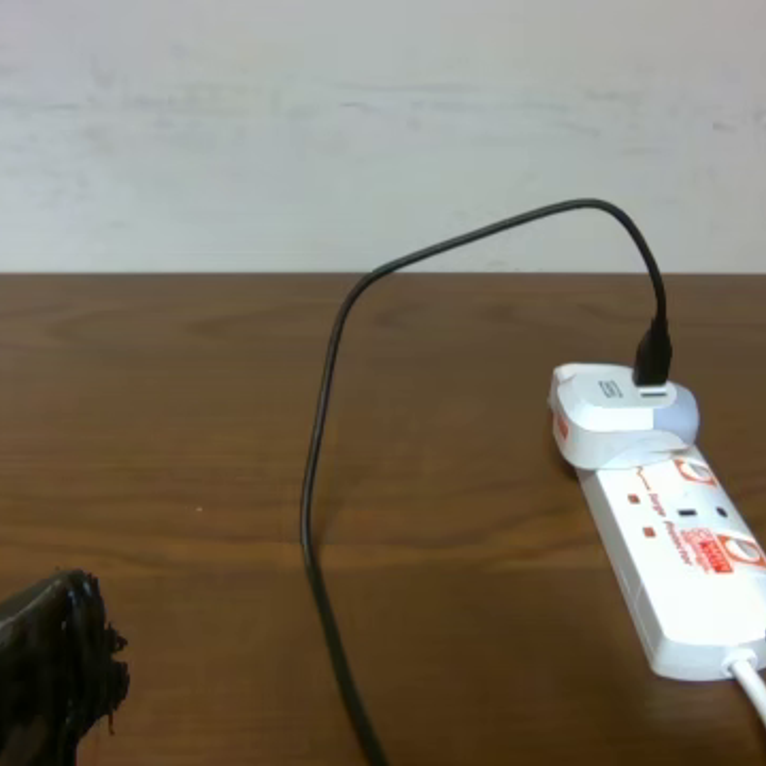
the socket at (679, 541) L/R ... Right.
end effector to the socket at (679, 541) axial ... 0.178 metres.
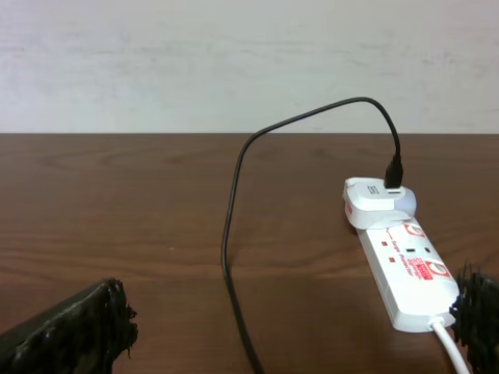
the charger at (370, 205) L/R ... Right.
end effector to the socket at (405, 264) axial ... 0.178 metres.
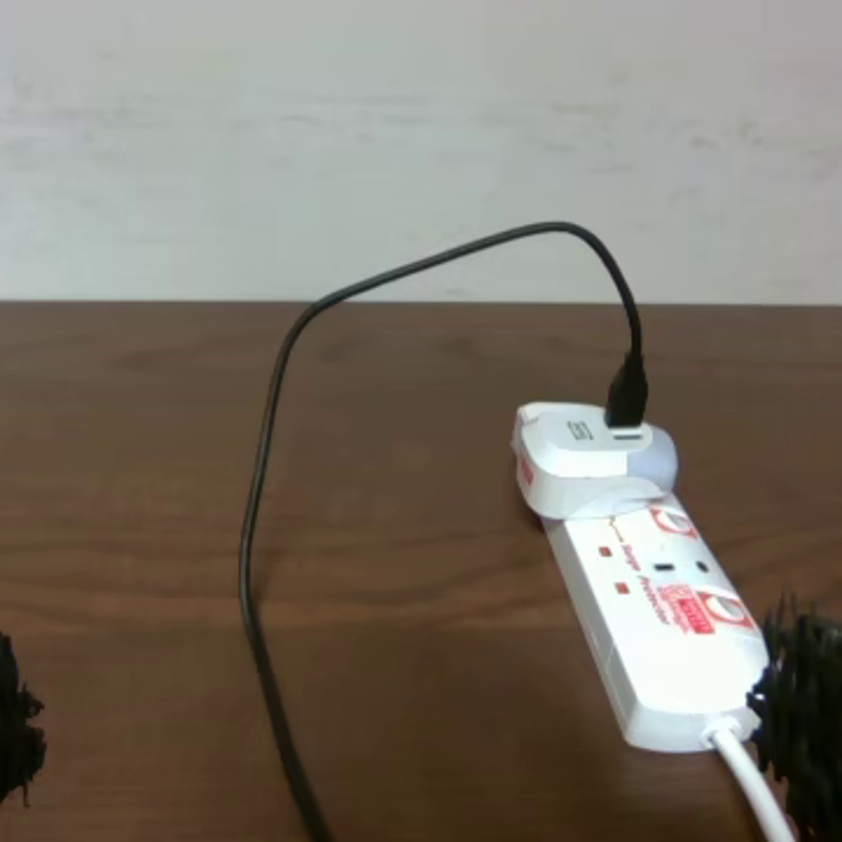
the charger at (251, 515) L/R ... Left.
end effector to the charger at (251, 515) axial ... 0.246 metres.
